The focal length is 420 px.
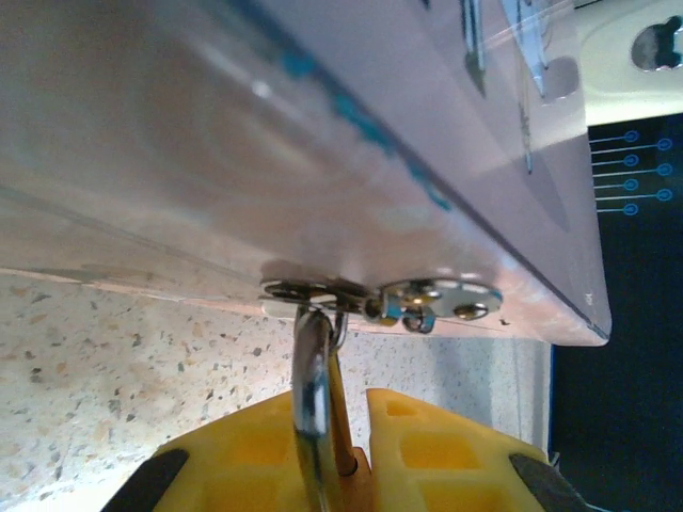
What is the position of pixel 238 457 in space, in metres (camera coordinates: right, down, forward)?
(-0.017, 0.033, 0.068)

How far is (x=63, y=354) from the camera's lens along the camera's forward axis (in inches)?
4.00

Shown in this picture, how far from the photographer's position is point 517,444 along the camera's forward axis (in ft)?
0.21

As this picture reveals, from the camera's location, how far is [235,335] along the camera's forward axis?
144 mm

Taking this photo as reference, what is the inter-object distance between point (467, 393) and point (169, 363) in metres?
0.26

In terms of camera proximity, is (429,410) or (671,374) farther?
(671,374)

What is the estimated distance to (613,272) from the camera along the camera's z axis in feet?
1.98

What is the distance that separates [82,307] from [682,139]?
74.0cm

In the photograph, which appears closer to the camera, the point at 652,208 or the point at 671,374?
the point at 671,374

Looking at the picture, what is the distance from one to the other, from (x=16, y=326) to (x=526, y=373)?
0.48 meters

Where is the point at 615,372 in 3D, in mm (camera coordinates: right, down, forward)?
(391, 167, 586)

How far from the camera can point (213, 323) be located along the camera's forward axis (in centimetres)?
13.7

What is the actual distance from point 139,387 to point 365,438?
12.6 cm

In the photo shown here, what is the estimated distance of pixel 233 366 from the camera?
0.469 ft

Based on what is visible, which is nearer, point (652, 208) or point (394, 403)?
point (394, 403)

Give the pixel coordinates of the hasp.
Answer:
(432,300)

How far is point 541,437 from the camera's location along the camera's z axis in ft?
1.76

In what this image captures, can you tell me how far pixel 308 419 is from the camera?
0.06 metres
